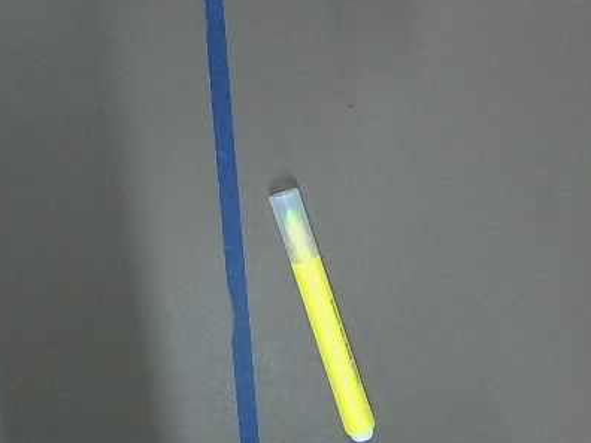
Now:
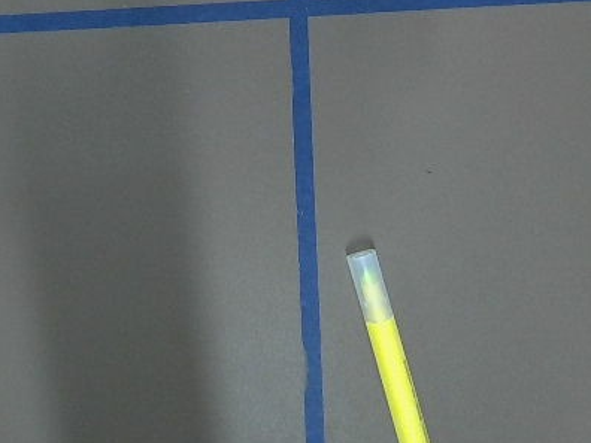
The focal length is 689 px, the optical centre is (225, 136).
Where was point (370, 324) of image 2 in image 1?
[296, 264]
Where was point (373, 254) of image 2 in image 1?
[296, 192]
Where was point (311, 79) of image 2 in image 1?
[225, 14]
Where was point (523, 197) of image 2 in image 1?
[447, 128]
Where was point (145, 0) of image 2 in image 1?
out of view
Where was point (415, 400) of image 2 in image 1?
[344, 340]
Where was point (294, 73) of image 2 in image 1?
[208, 8]
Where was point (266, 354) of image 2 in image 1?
[191, 301]
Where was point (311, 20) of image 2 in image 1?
out of view
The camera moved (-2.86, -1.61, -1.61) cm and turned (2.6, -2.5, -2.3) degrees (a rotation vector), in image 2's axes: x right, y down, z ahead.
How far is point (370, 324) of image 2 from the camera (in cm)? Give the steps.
Match in image 1: (296, 264)
Lens distortion: small
Corrected for the turn = (296, 264) rotated by (-2.6, 2.5, 2.3) degrees = (321, 301)
Parallax in x = 321 − 370 = -49 px
Pixels from centre = 321 − 225 = 96 px
Depth = (focal length × move right − pixels from centre × move ahead) / parallax = (689 × (-2.86) − 96 × (-1.61)) / (-49) = (-1970.54 − (-154.56)) / (-49) = -1815.98 / (-49) = 37.1 cm
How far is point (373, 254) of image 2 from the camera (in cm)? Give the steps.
Match in image 1: (296, 192)
Lens distortion: small
Corrected for the turn = (296, 192) rotated by (-2.6, 2.5, 2.3) degrees = (324, 227)
Parallax in x = 324 − 373 = -49 px
Pixels from centre = 324 − 225 = 99 px
Depth = (focal length × move right − pixels from centre × move ahead) / parallax = (689 × (-2.86) − 99 × (-1.61)) / (-49) = (-1970.54 − (-159.39)) / (-49) = -1811.15 / (-49) = 37.0 cm
